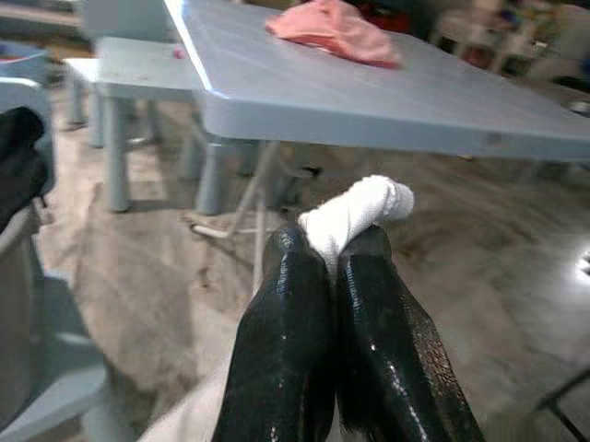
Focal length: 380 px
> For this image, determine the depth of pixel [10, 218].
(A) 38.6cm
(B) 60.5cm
(A) 38.6cm
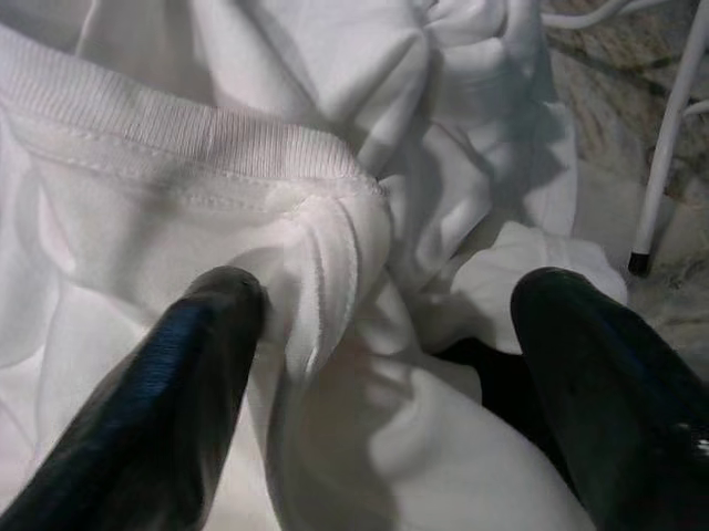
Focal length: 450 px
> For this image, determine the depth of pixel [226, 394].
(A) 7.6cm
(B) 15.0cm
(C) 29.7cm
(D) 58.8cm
(A) 7.6cm
